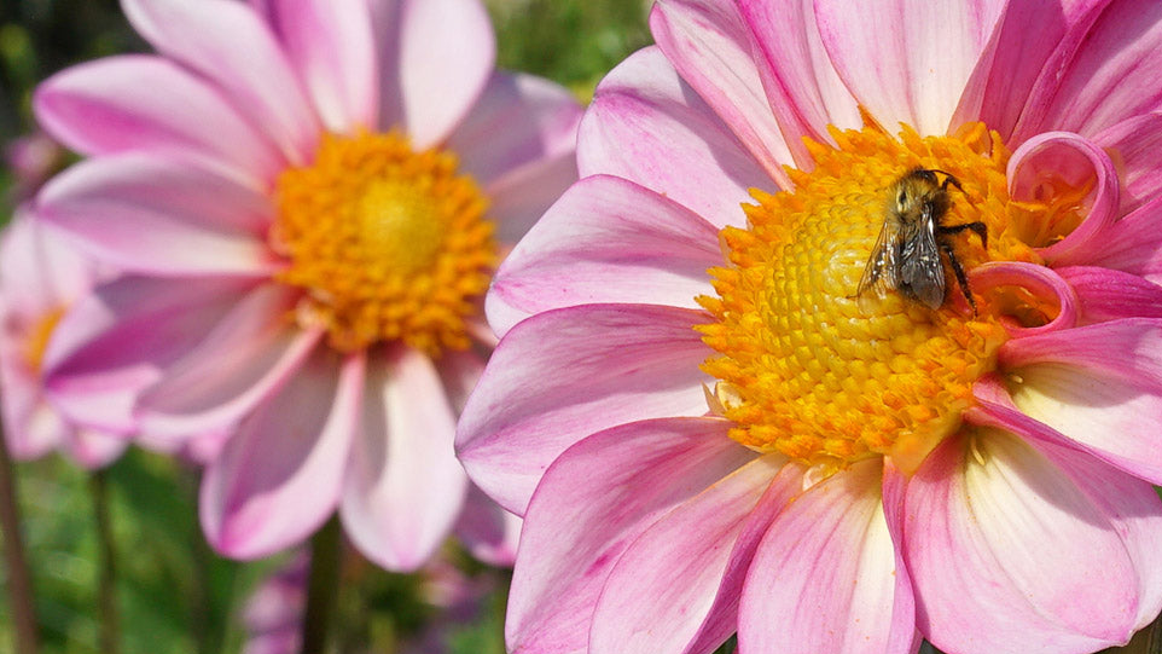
Seen from the camera, the dahlia petal near 826,620 lies at a depth of 0.23m.
For the pink dahlia flower near 864,371 versus the pink petal with white tip near 426,40, closer to the camera is the pink dahlia flower.
Along the camera's viewing axis, the yellow disc floret near 846,328 is 0.25m out.
